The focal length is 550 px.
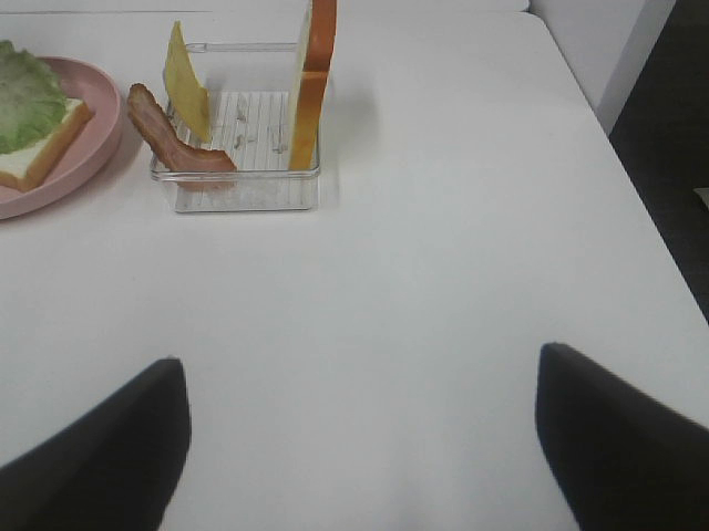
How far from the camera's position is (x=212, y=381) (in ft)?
1.224

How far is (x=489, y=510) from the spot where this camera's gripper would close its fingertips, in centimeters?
25.1

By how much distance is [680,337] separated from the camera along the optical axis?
0.403 m

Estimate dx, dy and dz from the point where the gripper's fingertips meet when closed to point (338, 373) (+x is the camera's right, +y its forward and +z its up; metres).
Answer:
(-0.011, 0.257, -0.056)

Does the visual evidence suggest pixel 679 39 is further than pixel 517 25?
Yes

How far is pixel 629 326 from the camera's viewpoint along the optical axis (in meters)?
0.408

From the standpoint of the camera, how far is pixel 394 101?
575mm

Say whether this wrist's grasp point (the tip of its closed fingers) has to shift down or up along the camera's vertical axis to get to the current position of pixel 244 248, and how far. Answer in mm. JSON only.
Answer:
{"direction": "up", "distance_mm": 29}

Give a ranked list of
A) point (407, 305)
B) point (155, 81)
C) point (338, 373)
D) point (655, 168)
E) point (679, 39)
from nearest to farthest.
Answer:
point (338, 373), point (407, 305), point (155, 81), point (655, 168), point (679, 39)

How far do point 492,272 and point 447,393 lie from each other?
0.367ft

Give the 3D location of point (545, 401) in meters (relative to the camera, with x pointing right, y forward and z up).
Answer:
(0.040, 0.116, -0.032)

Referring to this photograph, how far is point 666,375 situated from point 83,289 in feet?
1.385

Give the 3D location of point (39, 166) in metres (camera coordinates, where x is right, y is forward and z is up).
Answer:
(-0.267, 0.475, 0.067)

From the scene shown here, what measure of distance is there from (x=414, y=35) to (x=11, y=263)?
481 mm

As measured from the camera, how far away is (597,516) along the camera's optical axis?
3.81 inches

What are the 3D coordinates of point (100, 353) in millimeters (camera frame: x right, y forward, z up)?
(-175, 385, -74)

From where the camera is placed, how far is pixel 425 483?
333 millimetres

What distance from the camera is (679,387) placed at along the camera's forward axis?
378 mm

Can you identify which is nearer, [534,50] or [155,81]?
[155,81]

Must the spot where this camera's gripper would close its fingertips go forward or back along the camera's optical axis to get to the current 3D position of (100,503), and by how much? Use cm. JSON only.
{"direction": "back", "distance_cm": 3.9}

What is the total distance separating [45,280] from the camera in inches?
16.64

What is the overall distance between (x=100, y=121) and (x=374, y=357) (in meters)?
0.352

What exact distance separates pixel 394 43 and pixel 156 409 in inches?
24.01

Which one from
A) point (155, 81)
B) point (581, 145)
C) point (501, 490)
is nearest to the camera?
point (501, 490)

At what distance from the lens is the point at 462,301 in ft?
1.373

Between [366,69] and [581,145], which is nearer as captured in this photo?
[581,145]

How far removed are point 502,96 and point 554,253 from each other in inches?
8.31
